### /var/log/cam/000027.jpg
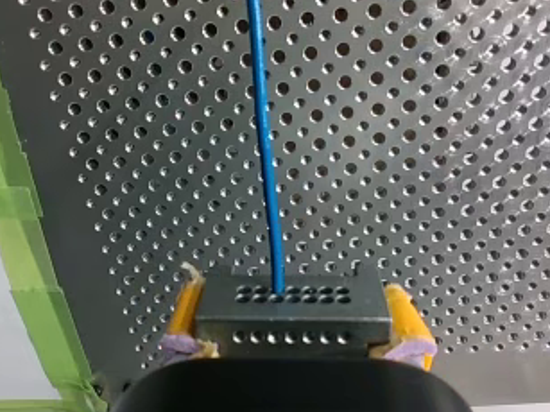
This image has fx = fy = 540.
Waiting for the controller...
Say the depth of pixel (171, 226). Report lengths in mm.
The depth is 404 millimetres.
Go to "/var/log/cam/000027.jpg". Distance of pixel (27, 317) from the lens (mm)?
It's 455 millimetres away.
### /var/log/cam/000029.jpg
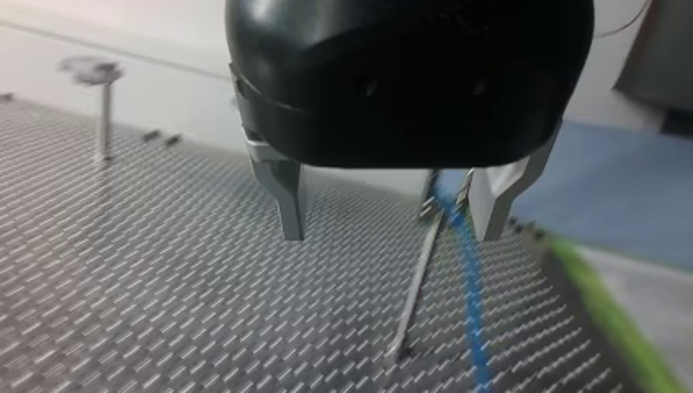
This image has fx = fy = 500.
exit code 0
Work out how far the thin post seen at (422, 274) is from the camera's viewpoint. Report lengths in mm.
It's about 336 millimetres away.
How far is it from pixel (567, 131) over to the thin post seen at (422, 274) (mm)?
It's about 903 millimetres.
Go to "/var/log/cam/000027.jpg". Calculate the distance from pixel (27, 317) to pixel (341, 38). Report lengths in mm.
approx 338 millimetres
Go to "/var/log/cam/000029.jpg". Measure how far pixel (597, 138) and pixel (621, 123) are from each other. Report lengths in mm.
Best guess: 308 millimetres.
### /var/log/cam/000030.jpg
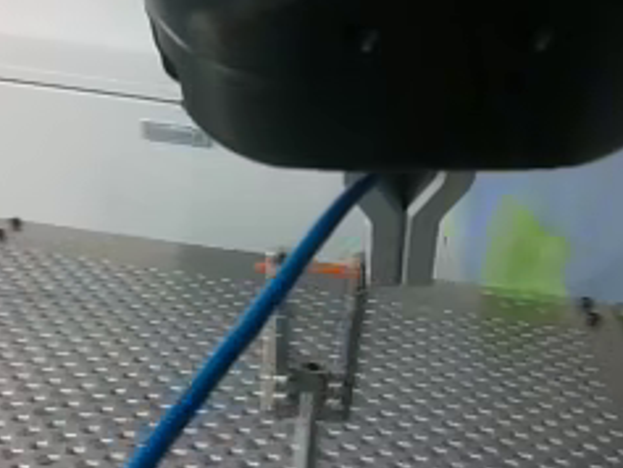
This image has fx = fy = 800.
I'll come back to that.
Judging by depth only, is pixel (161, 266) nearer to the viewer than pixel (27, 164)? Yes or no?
Yes
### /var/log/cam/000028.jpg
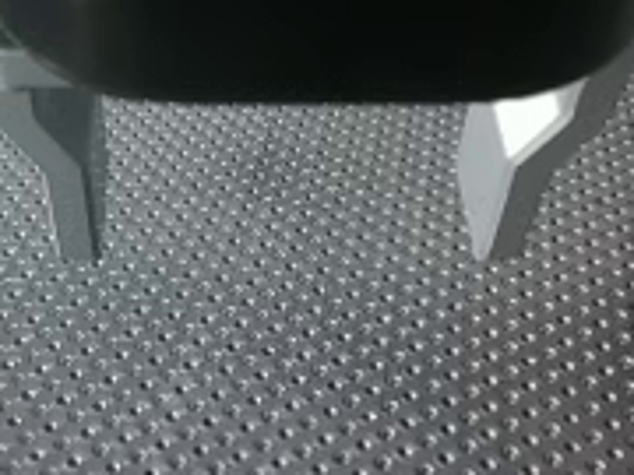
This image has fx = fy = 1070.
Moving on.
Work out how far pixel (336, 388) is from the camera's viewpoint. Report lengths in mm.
Around 579 millimetres.
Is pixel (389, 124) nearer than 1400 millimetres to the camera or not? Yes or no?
Yes
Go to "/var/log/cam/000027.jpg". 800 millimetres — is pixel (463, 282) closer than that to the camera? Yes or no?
Yes
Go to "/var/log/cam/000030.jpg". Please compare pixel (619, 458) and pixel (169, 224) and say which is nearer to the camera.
Pixel (619, 458) is in front.
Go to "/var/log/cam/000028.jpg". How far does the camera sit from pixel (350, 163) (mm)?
It's 768 millimetres away.
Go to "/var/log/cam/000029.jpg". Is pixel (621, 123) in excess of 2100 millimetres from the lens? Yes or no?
No
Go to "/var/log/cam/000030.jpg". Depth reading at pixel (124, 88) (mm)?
Somewhere near 1157 millimetres.
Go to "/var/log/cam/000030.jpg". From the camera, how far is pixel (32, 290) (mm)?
The depth is 599 millimetres.
